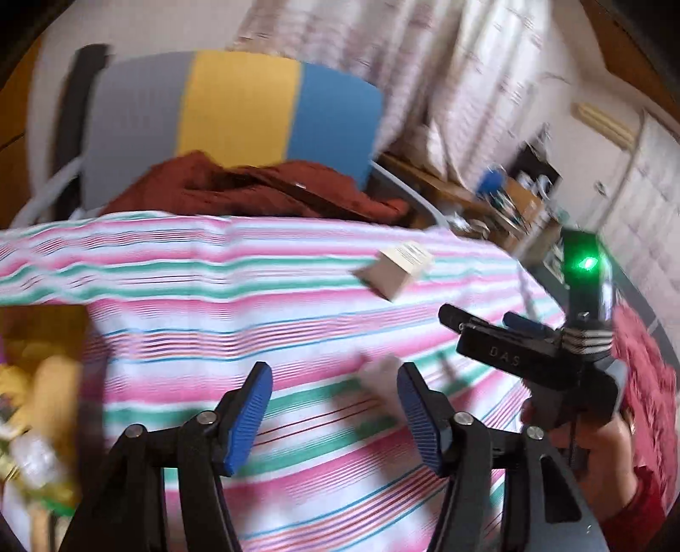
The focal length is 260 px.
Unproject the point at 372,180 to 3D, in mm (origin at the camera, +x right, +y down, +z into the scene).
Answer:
(166, -494, 1026)

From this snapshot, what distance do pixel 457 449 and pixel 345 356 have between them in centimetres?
18.7

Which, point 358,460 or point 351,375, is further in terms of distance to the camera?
point 351,375

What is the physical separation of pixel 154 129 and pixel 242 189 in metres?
0.497

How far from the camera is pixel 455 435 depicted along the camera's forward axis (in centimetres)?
6.9

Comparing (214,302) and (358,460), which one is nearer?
(358,460)

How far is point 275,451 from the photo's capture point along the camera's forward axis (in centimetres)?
16.6

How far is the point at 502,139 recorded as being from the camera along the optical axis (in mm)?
1382

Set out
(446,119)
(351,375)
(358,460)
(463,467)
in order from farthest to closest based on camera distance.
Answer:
(446,119), (351,375), (358,460), (463,467)

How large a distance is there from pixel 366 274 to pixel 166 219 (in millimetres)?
310

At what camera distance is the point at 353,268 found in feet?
1.200

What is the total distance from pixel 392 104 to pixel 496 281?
0.937 m

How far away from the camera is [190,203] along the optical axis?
0.408 meters

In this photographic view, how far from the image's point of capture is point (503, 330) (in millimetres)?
133

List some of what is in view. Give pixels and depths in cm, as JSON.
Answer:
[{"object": "chair", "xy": [238, 106], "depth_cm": 63.4}, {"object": "rust-red garment", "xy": [255, 191], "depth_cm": 46.6}, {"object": "cluttered desk", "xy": [510, 200], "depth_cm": 166.5}, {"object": "small cream box", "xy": [398, 272], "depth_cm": 32.0}]

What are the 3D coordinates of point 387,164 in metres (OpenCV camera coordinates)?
(0.262, -0.645, 1.149)

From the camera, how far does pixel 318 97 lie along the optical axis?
2.388 feet

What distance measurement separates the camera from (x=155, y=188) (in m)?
0.380
